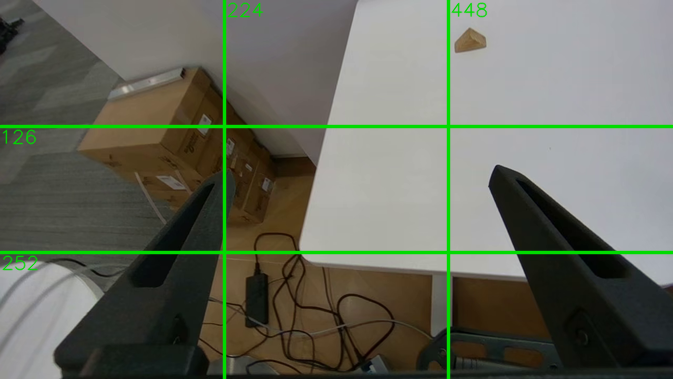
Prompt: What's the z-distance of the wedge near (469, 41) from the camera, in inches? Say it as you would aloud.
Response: twenty-one inches

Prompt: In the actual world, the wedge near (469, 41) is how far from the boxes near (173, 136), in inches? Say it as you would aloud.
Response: thirty-three inches

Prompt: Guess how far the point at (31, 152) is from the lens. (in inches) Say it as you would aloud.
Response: one hundred four inches

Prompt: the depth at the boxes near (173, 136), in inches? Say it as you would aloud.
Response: forty inches

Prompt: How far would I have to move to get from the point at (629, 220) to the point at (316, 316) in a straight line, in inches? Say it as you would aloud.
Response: forty inches

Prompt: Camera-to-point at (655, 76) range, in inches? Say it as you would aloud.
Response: sixteen inches

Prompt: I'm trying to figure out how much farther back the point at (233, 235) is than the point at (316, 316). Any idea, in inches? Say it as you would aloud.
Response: twelve inches

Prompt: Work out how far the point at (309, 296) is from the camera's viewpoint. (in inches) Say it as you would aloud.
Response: fifty inches

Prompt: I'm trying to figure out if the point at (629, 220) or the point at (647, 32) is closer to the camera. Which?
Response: the point at (629, 220)

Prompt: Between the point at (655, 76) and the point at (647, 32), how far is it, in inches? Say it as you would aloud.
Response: three inches

